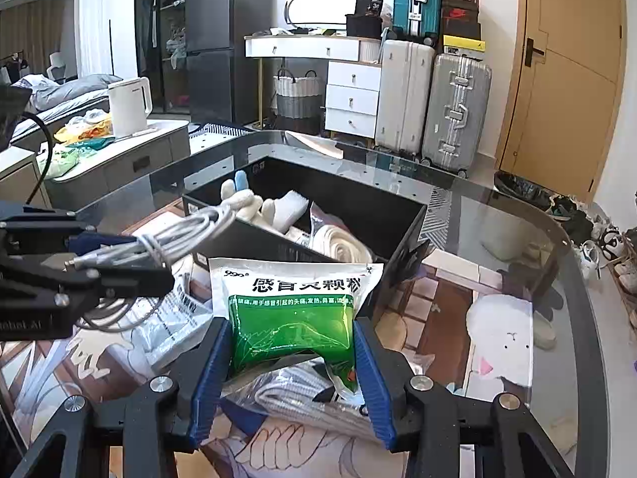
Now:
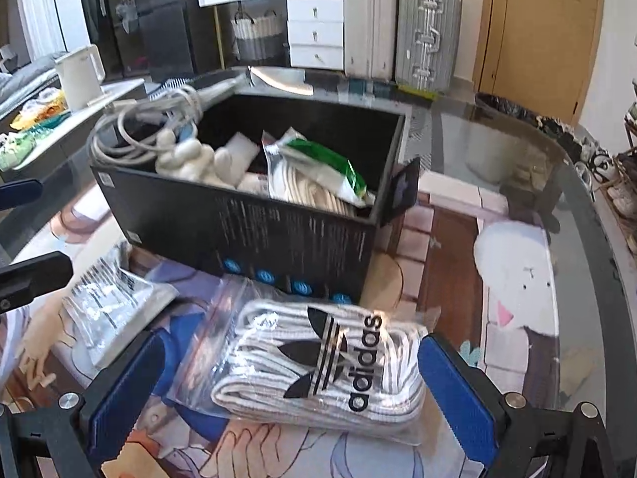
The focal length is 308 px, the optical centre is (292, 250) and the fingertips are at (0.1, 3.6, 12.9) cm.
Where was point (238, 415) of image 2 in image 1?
[273, 414]
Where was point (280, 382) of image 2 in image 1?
[310, 391]
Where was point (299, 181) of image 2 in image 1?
[332, 244]
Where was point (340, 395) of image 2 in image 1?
[354, 404]
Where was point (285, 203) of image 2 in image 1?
[324, 258]
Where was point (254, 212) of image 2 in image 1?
[303, 260]
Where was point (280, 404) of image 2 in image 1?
[308, 408]
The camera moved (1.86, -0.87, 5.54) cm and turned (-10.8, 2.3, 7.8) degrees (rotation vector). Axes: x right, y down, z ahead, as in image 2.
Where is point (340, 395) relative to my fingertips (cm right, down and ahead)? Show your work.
Same point in image 1: (354, 404)
Lens distortion: too large to triangulate
Estimated depth: about 11.5 cm
Right of the camera: about 2.0 cm
Down from the camera: about 6.0 cm
From the fingertips = (right, down, depth) - fingertips = (2.0, 6.0, 11.5) - (0.1, 3.6, 12.9) = (1.9, 2.4, -1.4) cm
Is that point where the fingertips would close? no
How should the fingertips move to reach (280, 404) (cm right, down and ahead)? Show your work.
Same point in image 1: (308, 408)
Lens distortion: large, but it has little effect on this depth
Without the rotation = (308, 408) rotated by (10.8, -2.3, -7.8) degrees = (311, 338)
Parallax in y = 338 - 404 = -66 px
Pixels from centre = 338 - 250 = 88 px
Depth = (focal length * move down - pixels from centre * move ahead) / parallax = (308 * (-0.87) - 88 * 5.54) / (-66) = (-267.96 - 487.52) / (-66) = -755.48 / (-66) = 11.4 cm
Right of the camera: about -0.5 cm
Down from the camera: about 6.2 cm
From the fingertips = (right, down, depth) - fingertips = (-0.5, 6.2, 11.4) - (0.1, 3.6, 12.9) = (-0.6, 2.6, -1.5) cm
Is that point where the fingertips would close? no
